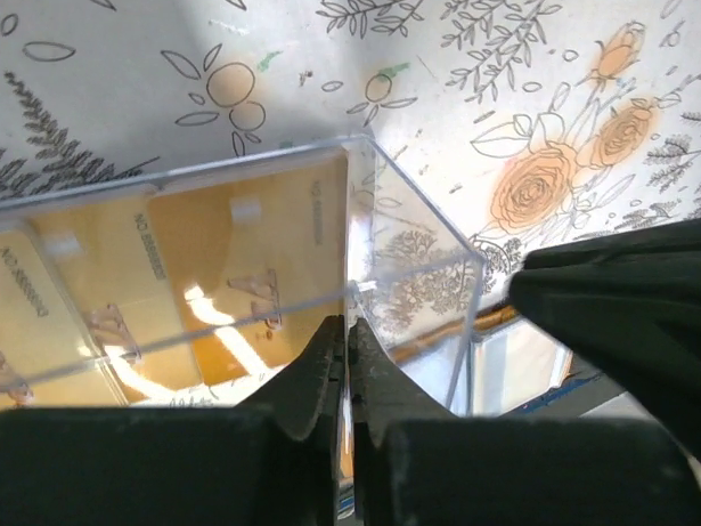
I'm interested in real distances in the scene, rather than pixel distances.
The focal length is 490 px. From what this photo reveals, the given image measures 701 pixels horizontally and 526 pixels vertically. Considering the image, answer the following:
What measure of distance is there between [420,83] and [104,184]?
9.5 cm

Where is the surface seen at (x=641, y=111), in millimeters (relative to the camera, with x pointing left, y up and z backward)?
(-115, 60, -191)

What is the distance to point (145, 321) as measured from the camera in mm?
160

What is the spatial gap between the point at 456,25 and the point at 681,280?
0.318 feet

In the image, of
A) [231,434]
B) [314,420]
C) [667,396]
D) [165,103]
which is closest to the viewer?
[231,434]

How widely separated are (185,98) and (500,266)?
0.510 ft

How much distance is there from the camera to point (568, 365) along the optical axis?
0.998 ft

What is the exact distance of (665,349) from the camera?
3.37 inches

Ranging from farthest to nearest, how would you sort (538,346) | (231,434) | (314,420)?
(538,346), (314,420), (231,434)

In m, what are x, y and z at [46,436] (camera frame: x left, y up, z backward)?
(0.021, -0.012, -0.033)

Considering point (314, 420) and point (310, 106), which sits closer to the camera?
point (314, 420)

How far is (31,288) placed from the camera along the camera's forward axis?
0.140 m

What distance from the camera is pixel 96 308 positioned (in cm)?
15.1

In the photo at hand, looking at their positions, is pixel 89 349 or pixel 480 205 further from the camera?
pixel 480 205

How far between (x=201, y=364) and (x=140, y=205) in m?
0.069

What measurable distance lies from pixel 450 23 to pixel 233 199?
0.081 m

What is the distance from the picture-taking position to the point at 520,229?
0.213 meters

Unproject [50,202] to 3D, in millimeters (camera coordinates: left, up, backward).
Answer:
(80, 16, -130)

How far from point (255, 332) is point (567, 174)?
5.50 inches

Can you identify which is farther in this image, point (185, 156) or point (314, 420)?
point (185, 156)

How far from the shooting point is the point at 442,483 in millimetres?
31

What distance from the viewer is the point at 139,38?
114mm

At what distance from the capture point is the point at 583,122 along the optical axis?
0.603 ft
